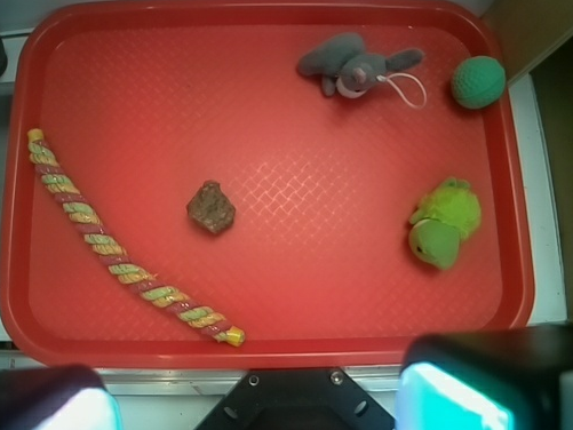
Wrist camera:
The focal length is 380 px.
Roughly how far is the point at (547, 275) from the point at (263, 30) in the actual scene (m)? Tell me briefly.
=> They're about 0.299 m apart.
Find the depth of the point at (263, 30). (in m) Tell me briefly.
=> That's 0.311 m.
Straight-line distance, the point at (526, 97) to the point at (328, 341) (m)? Tell me briefly.
=> roughly 0.259 m
In this picture, how far from the camera is the point at (261, 47) (m)? Tell me briefly.
=> That's 0.308 m.
Camera distance of the point at (246, 81) (m)? Tell me briefly.
=> I'd estimate 0.302 m.
Depth estimate for the point at (328, 341), please. (in m) Tell me briefly.
=> 0.270 m.
Looking at this photo, what's the depth of the point at (526, 97) (m)? Tell me briefly.
=> Depth: 0.318 m.
